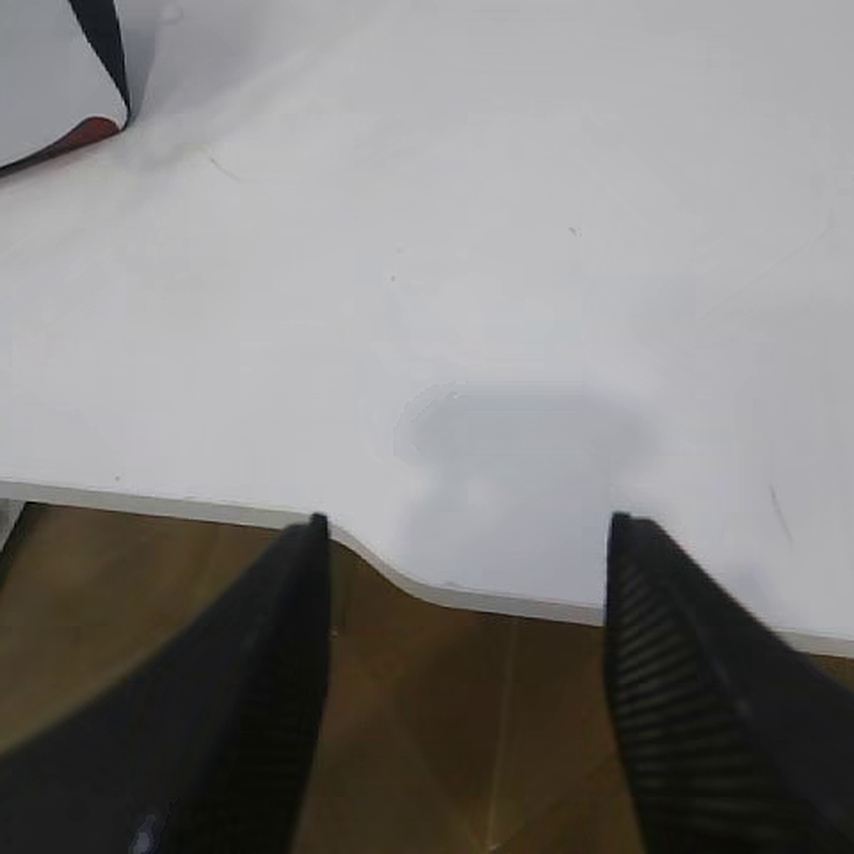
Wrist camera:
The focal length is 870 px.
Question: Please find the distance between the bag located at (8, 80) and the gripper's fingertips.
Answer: 444 millimeters

